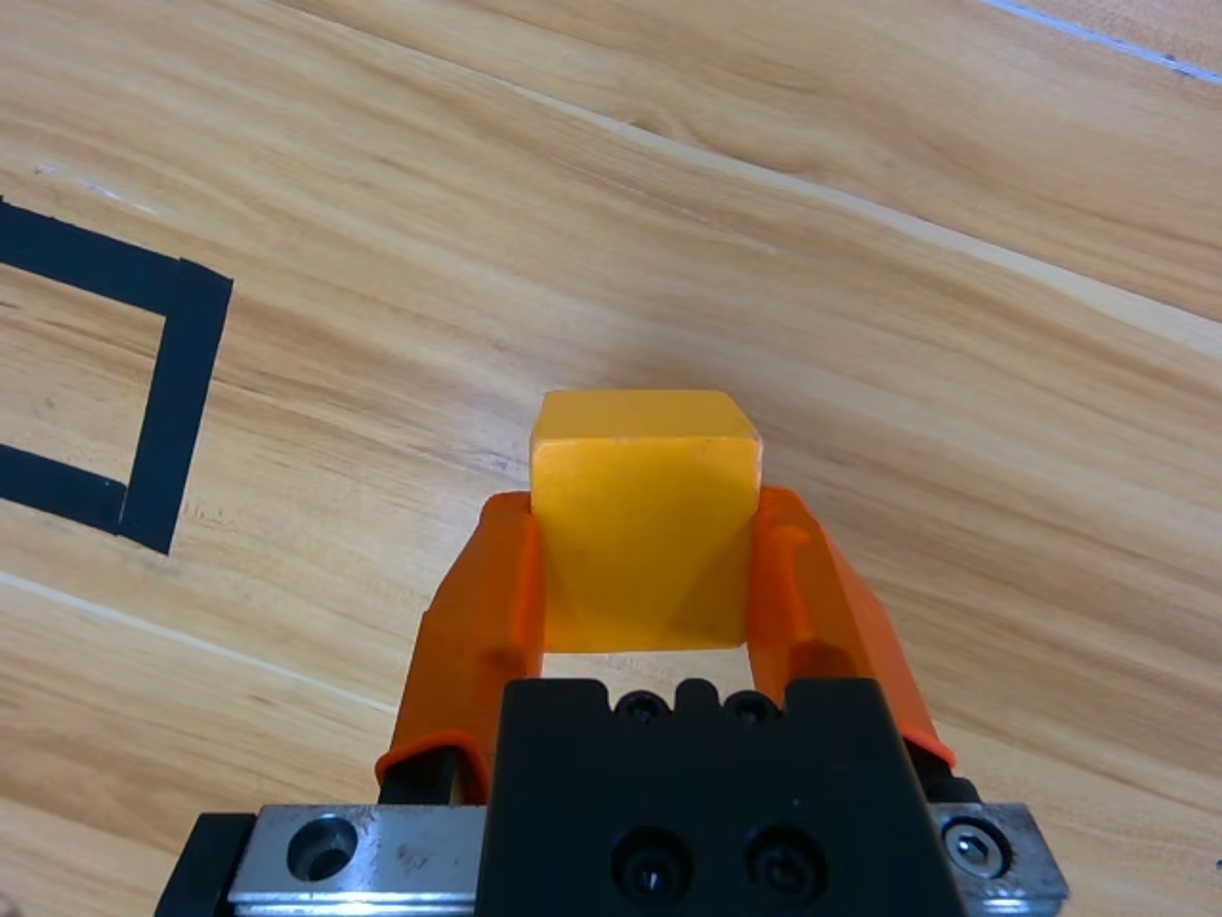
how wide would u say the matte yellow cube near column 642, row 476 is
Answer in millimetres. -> roughly 39 mm
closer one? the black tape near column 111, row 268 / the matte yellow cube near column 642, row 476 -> Closer: the matte yellow cube
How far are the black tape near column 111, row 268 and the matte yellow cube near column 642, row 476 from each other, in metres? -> Straight line: 0.223 m.
